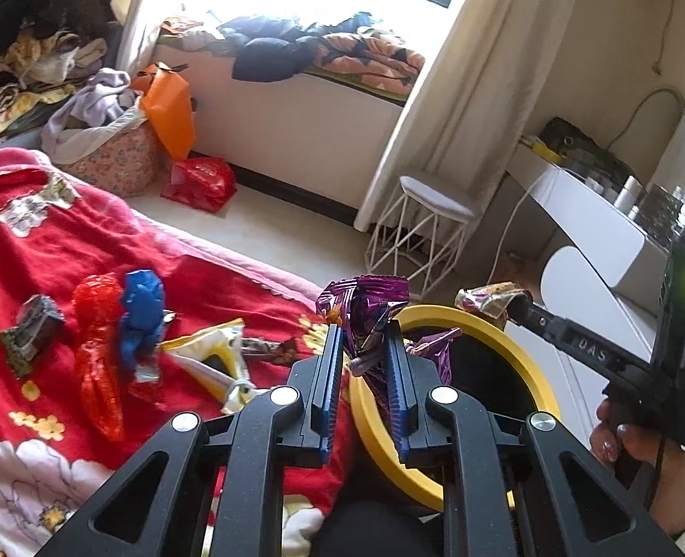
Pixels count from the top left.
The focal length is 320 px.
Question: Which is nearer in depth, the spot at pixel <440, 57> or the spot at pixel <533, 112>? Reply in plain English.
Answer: The spot at pixel <440, 57> is closer to the camera.

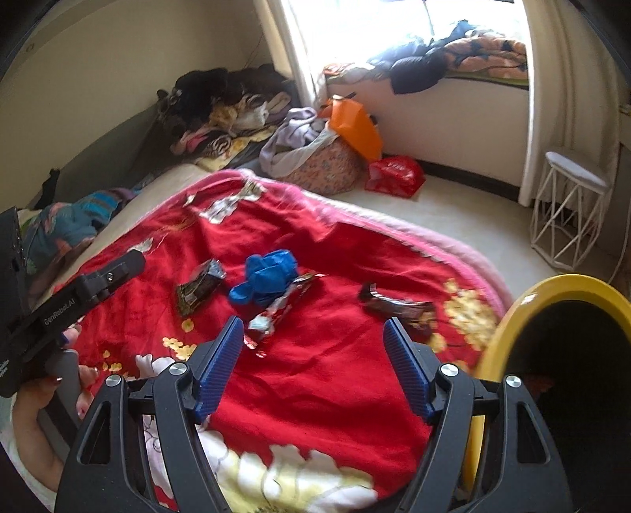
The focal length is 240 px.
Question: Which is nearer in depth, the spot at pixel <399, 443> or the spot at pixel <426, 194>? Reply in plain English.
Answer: The spot at pixel <399, 443> is closer to the camera.

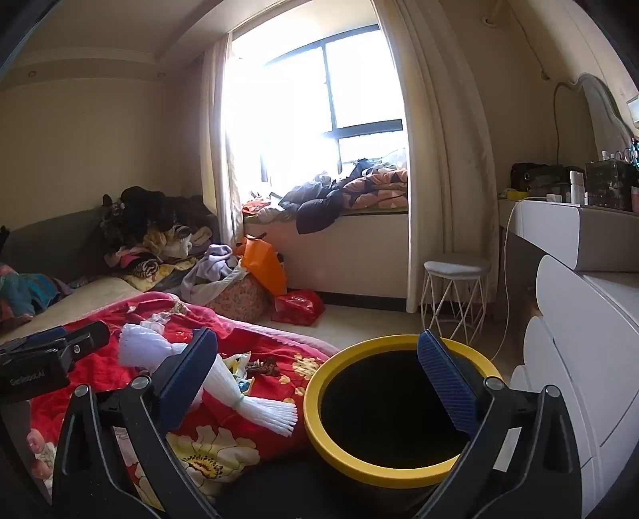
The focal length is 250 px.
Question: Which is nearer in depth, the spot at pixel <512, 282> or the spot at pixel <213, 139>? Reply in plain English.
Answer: The spot at pixel <512, 282> is closer to the camera.

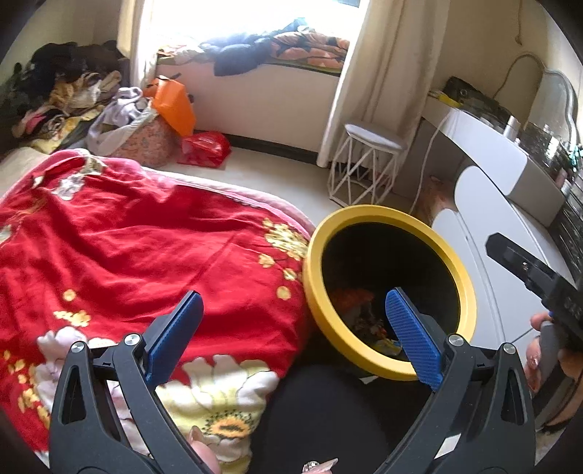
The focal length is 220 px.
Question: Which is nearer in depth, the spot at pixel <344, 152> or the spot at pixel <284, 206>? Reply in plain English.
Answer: The spot at pixel <284, 206> is closer to the camera.

